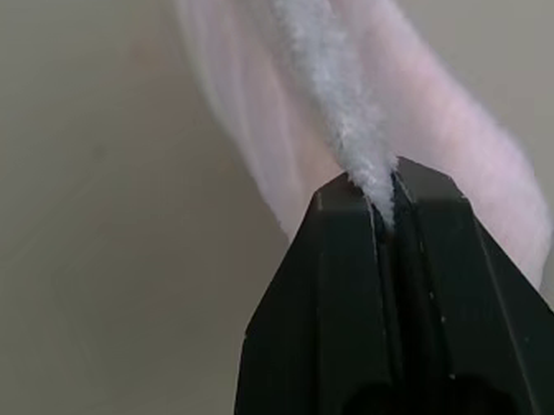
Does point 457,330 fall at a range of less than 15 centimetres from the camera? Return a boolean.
true
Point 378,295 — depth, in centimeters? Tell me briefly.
Point 378,295 appears at a camera distance of 6.6 centimetres.
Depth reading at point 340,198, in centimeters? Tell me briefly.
Point 340,198 has a depth from the camera of 8.0 centimetres.
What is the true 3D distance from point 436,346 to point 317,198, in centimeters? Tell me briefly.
The direct distance between point 436,346 and point 317,198 works out to 2.5 centimetres.
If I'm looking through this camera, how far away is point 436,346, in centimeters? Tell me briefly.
Point 436,346 sits 6.3 centimetres from the camera.
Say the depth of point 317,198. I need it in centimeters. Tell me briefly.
Along the camera's viewing axis, point 317,198 is 8.0 centimetres out.
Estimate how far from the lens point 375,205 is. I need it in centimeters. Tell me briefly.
The estimated depth of point 375,205 from the camera is 8.0 centimetres.
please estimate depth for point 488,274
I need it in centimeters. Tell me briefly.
Along the camera's viewing axis, point 488,274 is 6.7 centimetres out.
